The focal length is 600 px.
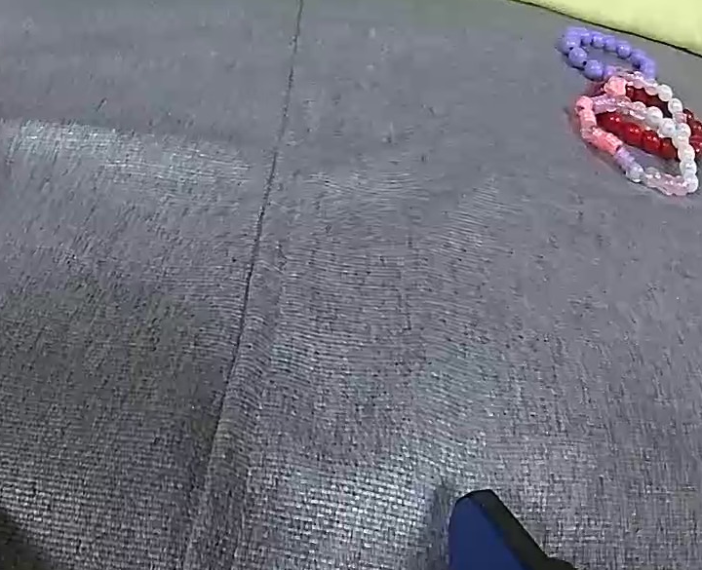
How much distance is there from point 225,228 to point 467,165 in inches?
3.38

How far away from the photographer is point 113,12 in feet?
0.780

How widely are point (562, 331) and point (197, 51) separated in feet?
0.553

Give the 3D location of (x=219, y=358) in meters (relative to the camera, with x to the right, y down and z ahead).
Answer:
(-0.029, 0.016, 0.129)

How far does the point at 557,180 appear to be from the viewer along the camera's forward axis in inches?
7.83

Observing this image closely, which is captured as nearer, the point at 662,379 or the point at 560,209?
the point at 662,379

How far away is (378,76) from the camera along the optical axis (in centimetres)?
22.5

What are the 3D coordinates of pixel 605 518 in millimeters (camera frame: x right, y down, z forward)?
(60, 49, 119)

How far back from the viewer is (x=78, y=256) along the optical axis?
14.1 cm

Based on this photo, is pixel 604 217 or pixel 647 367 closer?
pixel 647 367

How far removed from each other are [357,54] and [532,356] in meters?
0.148

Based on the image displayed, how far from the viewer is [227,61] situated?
0.712ft

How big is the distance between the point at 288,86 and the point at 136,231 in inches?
3.59

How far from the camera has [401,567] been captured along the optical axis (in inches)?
4.14

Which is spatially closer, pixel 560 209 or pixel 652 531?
pixel 652 531

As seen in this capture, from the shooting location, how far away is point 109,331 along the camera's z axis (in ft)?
0.420

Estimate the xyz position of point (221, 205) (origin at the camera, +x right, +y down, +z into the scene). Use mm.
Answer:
(-35, -22, 163)

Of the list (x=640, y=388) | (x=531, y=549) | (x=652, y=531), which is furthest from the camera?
(x=640, y=388)

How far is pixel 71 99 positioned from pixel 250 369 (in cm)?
12.7

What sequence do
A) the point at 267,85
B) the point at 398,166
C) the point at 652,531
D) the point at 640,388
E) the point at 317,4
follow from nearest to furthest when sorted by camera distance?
1. the point at 652,531
2. the point at 640,388
3. the point at 398,166
4. the point at 267,85
5. the point at 317,4

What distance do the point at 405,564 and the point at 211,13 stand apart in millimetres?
236

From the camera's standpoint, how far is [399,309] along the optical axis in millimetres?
149

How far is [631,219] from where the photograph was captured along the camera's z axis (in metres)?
0.194
